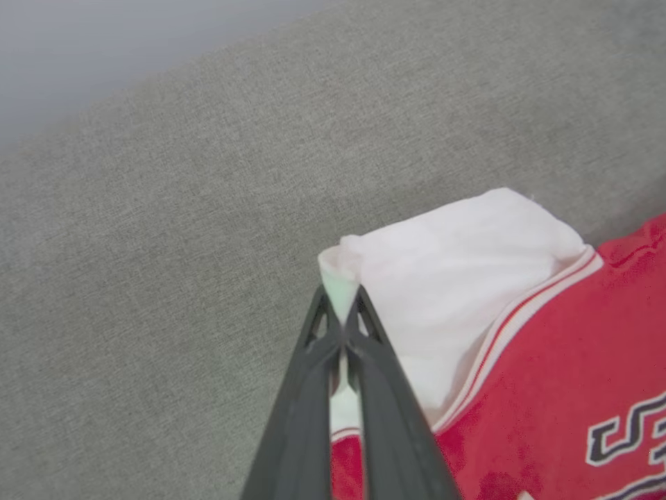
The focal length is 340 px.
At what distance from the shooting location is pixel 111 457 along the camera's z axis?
186mm

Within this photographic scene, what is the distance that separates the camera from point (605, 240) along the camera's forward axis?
0.189 metres

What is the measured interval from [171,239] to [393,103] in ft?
0.514

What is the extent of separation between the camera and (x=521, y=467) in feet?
0.566

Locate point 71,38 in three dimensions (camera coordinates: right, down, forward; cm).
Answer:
(-22.3, -18.0, 28.1)

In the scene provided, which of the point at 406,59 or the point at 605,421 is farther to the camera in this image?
the point at 406,59

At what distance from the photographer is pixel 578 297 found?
0.182 m

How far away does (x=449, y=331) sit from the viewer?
16.6cm

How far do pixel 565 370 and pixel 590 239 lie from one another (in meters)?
0.075

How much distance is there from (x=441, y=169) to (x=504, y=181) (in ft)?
0.122

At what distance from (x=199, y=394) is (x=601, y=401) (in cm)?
21.6

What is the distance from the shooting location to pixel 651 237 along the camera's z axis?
189mm

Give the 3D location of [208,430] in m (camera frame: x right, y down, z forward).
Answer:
(-0.066, 0.096, 0.185)

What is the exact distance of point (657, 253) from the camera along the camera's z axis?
18.6 cm

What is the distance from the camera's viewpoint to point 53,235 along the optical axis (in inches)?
8.15

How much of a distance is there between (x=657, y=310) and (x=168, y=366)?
0.275m

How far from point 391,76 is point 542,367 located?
191 millimetres

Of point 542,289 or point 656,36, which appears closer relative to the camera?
point 542,289

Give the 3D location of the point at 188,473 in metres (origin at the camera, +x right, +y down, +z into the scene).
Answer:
(-0.076, 0.118, 0.183)

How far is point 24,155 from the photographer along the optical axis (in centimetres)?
21.8
